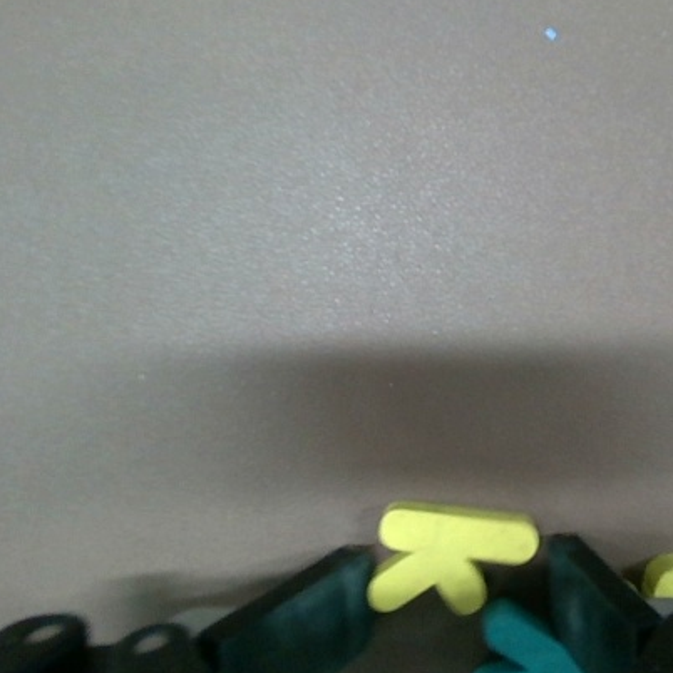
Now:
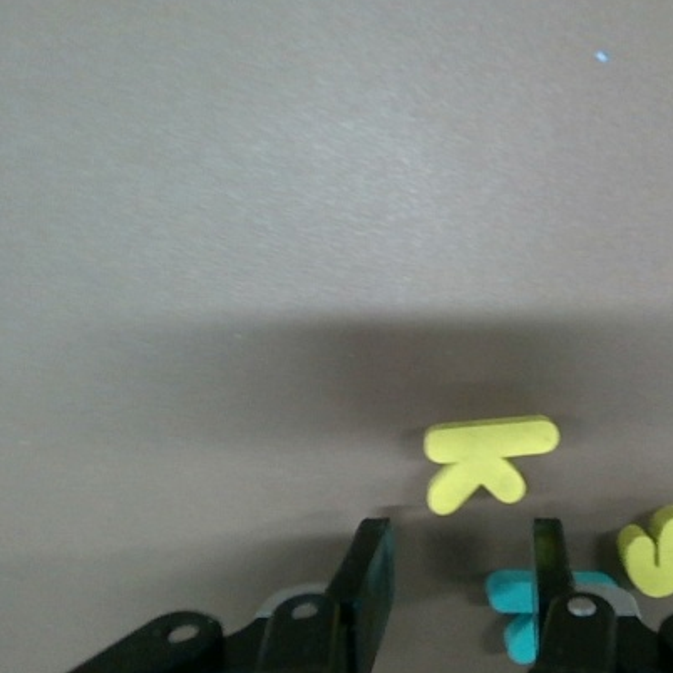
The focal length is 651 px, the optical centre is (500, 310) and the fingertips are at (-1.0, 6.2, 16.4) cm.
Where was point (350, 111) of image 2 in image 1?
[263, 111]
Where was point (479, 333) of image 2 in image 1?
[425, 362]
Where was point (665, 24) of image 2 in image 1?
out of view
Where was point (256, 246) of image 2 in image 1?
[159, 272]
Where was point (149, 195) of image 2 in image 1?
[33, 217]
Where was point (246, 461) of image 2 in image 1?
[155, 524]
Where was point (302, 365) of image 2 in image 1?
[216, 408]
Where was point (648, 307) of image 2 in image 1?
[624, 319]
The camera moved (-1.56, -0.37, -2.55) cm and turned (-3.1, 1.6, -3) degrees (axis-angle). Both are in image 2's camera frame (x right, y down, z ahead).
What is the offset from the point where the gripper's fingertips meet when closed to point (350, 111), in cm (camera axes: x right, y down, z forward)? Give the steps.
Same point in image 1: (263, 111)
Lens distortion: small
Corrected for the turn = (263, 111) rotated by (3.1, -1.6, 3) degrees = (250, 56)
Disparity in x = 250 - 350 = -100 px
Pixels from centre = 250 - 500 = -250 px
Depth = (focal length * move right - pixels from centre * move ahead) / disparity = (651 * (-1.56) - (-250) * (-2.55)) / (-100) = (-1015.56 - 637.5) / (-100) = -1653.06 / (-100) = 16.5 cm
Right of the camera = (x - centre x) * depth / focal length = (350 - 500) * 16.5 / 651 = -3.8 cm
Down from the camera = (y - centre y) * depth / focal length = (111 - 310) * 16.5 / 651 = -5.0 cm
From the fingertips = (right, down, depth) - fingertips = (-3.8, -5.0, 16.5) - (-1.0, 6.2, 16.4) = (-2.8, -11.2, 0.1) cm
Would the fingertips close on that exact spot? no
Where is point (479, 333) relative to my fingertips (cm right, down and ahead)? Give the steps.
Same point in image 1: (425, 362)
Lens distortion: small
Corrected for the turn = (425, 362) rotated by (3.1, -1.6, 3) degrees = (405, 322)
Disparity in x = 405 - 479 = -74 px
Pixels from centre = 405 - 500 = -95 px
Depth = (focal length * move right - pixels from centre * move ahead) / disparity = (651 * (-1.56) - (-95) * (-2.55)) / (-74) = (-1015.56 - 242.25) / (-74) = -1257.81 / (-74) = 17.0 cm
Right of the camera = (x - centre x) * depth / focal length = (479 - 500) * 17.0 / 651 = -0.5 cm
Down from the camera = (y - centre y) * depth / focal length = (333 - 310) * 17.0 / 651 = 0.6 cm
From the fingertips = (right, down, depth) - fingertips = (-0.5, 0.6, 17.0) - (-1.0, 6.2, 16.4) = (0.5, -5.6, 0.6) cm
Would the fingertips close on that exact spot? no
